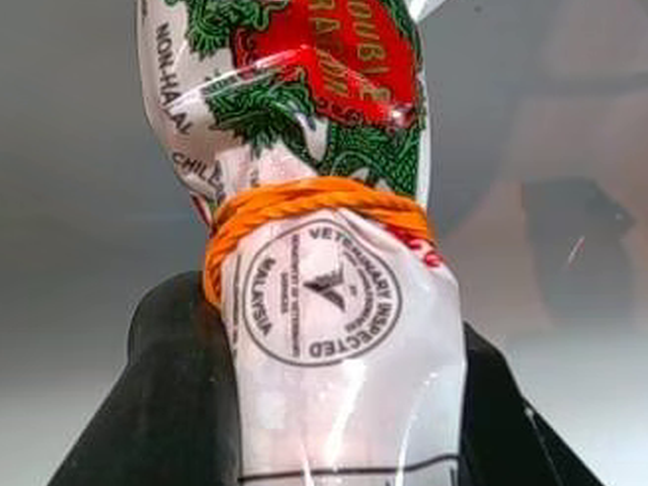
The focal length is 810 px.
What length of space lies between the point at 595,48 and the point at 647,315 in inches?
4.11

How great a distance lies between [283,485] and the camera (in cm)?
6.4

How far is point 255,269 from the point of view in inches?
2.88

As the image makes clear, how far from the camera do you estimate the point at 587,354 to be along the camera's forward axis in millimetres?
299

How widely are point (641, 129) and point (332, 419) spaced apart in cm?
30.9

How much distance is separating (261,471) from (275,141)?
0.107ft

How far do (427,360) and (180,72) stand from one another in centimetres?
4.0

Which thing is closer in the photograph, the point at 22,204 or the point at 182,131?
the point at 182,131

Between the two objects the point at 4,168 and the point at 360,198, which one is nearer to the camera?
the point at 360,198

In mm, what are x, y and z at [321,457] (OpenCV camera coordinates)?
(0, 17, 64)

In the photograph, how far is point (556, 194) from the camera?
13.75 inches

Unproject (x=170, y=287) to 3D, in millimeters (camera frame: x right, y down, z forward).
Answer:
(-17, 5, 87)

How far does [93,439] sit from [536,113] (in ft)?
0.978

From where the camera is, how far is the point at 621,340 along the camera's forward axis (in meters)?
0.306

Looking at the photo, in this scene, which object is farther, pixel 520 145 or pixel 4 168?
pixel 520 145

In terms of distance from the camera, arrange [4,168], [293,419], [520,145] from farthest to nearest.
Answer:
[520,145], [4,168], [293,419]

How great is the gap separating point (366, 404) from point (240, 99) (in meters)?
0.034

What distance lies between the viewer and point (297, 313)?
2.72 inches

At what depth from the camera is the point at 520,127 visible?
1.101 ft

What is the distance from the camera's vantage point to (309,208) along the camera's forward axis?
75mm

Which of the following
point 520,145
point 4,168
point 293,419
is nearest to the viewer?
point 293,419

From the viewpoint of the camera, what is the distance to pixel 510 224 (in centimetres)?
34.3

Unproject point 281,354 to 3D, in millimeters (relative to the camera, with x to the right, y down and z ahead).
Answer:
(-4, 9, 68)
